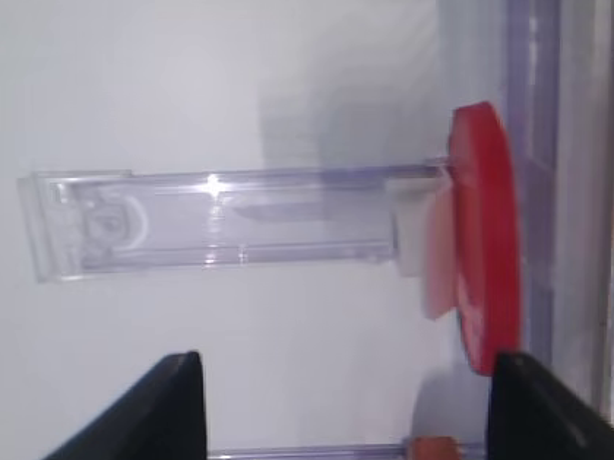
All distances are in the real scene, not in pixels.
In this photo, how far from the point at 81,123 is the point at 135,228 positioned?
41mm

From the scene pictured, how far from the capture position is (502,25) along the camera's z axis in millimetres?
232

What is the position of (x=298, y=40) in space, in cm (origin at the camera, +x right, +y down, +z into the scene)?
(-0.3, -6.3, 23.8)

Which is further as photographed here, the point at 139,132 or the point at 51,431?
the point at 51,431

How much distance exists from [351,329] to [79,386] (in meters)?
0.11

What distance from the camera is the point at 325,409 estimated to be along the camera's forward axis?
0.28 meters

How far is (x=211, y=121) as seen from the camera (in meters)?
0.25

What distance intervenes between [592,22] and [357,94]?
0.08 m

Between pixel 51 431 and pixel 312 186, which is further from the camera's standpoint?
pixel 51 431

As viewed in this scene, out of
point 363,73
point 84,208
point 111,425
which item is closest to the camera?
point 111,425

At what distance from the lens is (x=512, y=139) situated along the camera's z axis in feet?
0.80

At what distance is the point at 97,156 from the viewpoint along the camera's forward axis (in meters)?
0.25

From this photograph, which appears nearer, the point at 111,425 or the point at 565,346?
the point at 111,425

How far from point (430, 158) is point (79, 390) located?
0.528 ft

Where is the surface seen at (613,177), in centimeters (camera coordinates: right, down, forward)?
(10.6, -1.8, 24.5)

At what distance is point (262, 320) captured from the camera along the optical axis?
271 millimetres

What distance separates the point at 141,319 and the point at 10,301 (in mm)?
48

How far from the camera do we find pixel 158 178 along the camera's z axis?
10.07 inches

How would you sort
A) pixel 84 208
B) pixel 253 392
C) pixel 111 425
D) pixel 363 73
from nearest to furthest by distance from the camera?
pixel 111 425 < pixel 363 73 < pixel 84 208 < pixel 253 392

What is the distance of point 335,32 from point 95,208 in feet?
0.34

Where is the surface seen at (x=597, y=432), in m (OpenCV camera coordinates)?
(0.036, 0.025, 0.088)

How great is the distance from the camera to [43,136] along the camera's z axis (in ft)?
0.83

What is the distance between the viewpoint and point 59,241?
265 millimetres
